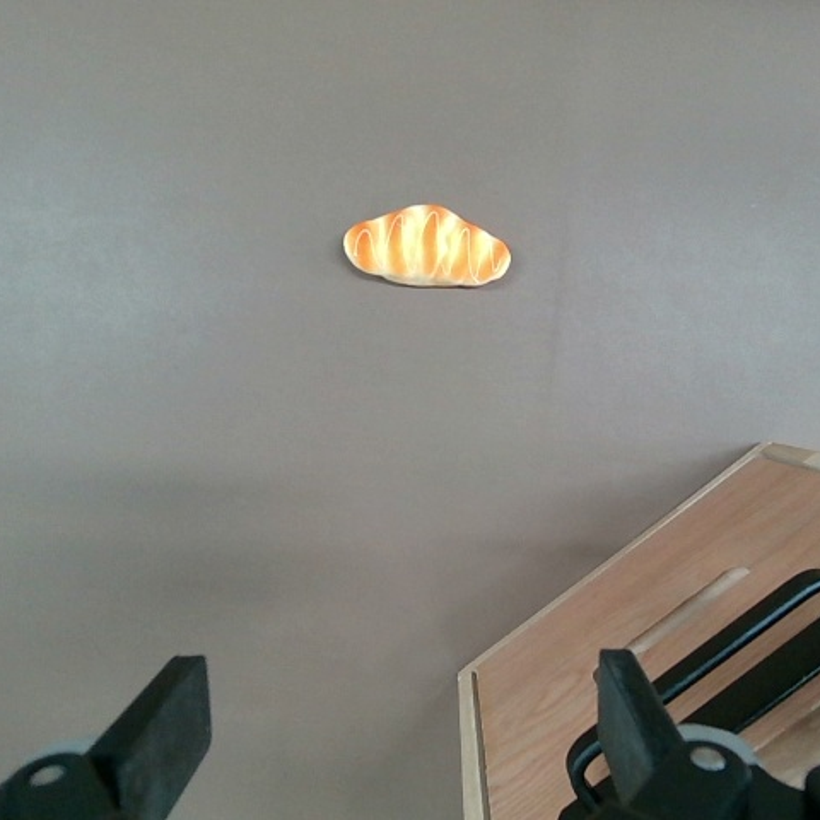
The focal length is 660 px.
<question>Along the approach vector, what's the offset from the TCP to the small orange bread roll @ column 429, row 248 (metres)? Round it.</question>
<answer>~0.38 metres</answer>
